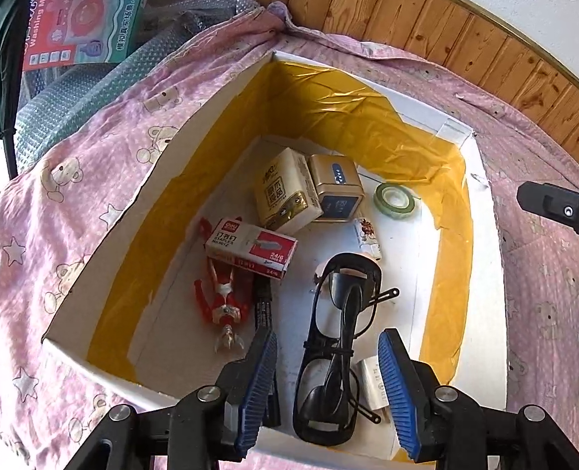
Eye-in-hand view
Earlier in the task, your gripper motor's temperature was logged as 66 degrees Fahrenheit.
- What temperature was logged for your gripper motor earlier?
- It was logged as 66 degrees Fahrenheit.
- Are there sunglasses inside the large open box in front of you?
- Yes, a pair of dark sunglasses is lying in the box.
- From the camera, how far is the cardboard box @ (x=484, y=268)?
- approximately 17.6 centimetres
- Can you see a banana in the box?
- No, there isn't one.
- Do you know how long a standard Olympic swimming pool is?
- A standard Olympic swimming pool is 50 metres long.
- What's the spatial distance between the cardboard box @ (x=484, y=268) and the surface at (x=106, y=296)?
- approximately 23.9 centimetres
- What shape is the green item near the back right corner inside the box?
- It is round, like a ring.
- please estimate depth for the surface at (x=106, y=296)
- approximately 15.0 centimetres
